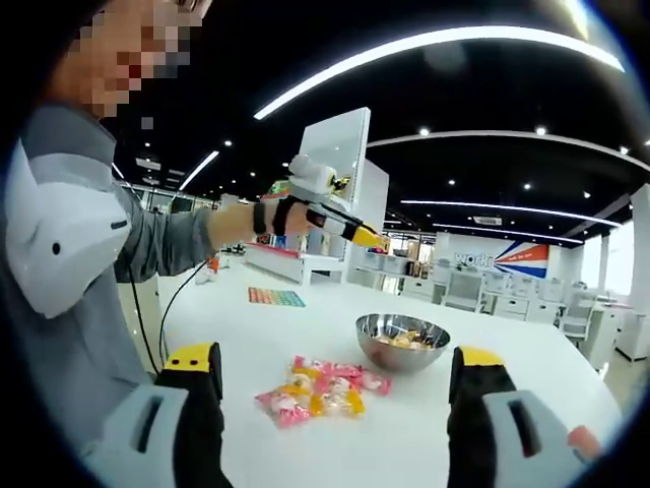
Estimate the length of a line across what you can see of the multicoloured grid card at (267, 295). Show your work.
True size ≈ 20.2 cm
Edges: (249, 294), (300, 299)
Size in the image = √((300 - 249)² + (299 - 294)²) = 51 px
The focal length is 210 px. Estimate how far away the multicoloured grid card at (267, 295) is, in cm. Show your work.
Depth = focal length × true size / size in the image = 210 × 20.2 / 51 = 83.2 cm
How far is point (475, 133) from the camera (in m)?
2.091
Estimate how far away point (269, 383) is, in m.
0.282
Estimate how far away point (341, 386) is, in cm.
28.4
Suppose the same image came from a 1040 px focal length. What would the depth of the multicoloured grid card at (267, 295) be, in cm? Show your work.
Depth = focal length × true size / size in the image = 1040 × 20.2 / 51 = 411.9 cm
